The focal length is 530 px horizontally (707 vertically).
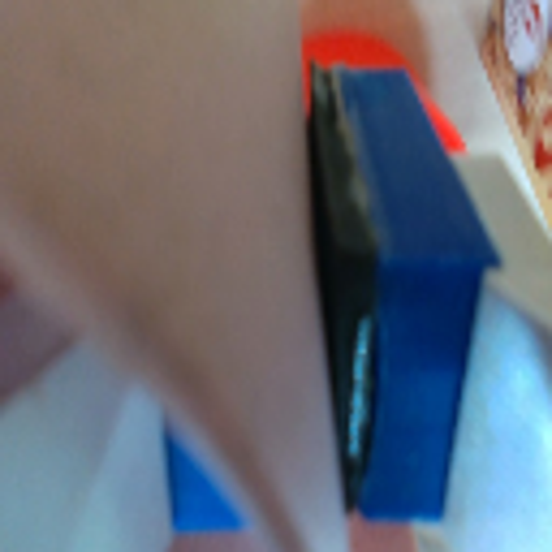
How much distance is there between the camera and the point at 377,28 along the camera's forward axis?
0.213 meters

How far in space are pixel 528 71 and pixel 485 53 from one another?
33mm

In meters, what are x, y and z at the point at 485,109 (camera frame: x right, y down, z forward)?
(0.092, -0.055, 0.238)

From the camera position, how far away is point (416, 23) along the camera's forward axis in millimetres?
214

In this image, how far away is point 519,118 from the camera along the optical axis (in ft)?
0.655

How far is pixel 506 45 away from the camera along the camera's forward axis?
20.7cm

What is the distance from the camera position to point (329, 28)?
0.692 ft

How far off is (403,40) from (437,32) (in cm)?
1.4

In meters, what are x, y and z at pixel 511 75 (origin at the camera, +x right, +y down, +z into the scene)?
(0.089, -0.057, 0.205)

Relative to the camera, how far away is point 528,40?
0.633 ft

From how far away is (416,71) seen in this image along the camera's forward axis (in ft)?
0.738

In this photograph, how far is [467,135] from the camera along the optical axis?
0.801 ft

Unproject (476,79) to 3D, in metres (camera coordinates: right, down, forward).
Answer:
(0.086, -0.063, 0.230)

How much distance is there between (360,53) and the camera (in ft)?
0.698
